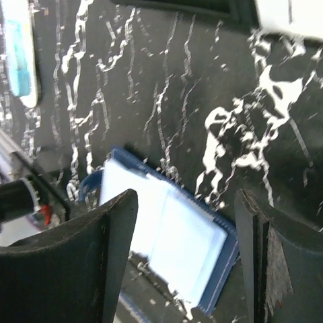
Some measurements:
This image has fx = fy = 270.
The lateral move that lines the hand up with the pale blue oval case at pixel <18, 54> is 230 mm left.
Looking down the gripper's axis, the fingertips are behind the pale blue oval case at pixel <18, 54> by 257 mm.
